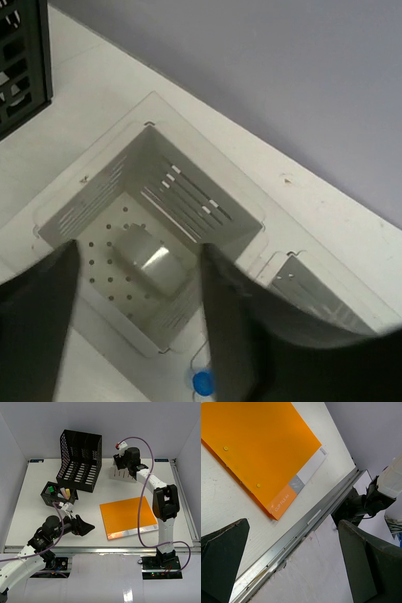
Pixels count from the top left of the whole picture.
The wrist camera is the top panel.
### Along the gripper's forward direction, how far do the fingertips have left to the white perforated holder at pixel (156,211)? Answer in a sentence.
Only counting the approach direction, the white perforated holder at pixel (156,211) is forward of the fingertip plane by 9.4 cm.

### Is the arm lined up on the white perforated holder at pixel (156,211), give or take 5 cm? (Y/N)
N

